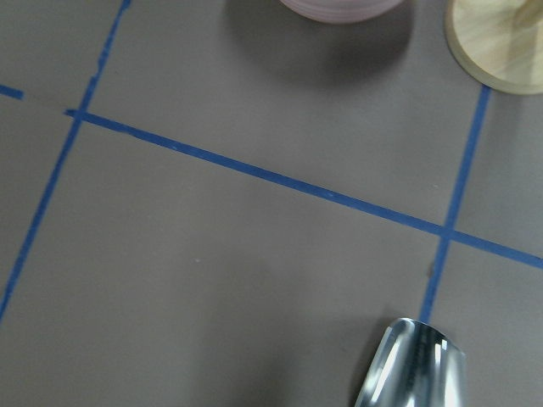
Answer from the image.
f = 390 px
depth of pixel 27,219 -> It's roughly 41.3 cm from the lens.
Let me know the depth of pixel 134,181. -> Roughly 41.1 cm.
Give me the depth of pixel 305,208. -> It's roughly 39.6 cm from the lens.
Give me the depth of pixel 306,335. -> Pixel 306,335 sits about 37.8 cm away.
distance from pixel 186,204 to pixel 134,181? -> The distance is about 6.1 cm.
Checking: how far is pixel 306,335 from pixel 75,291? -> Around 23.7 cm.
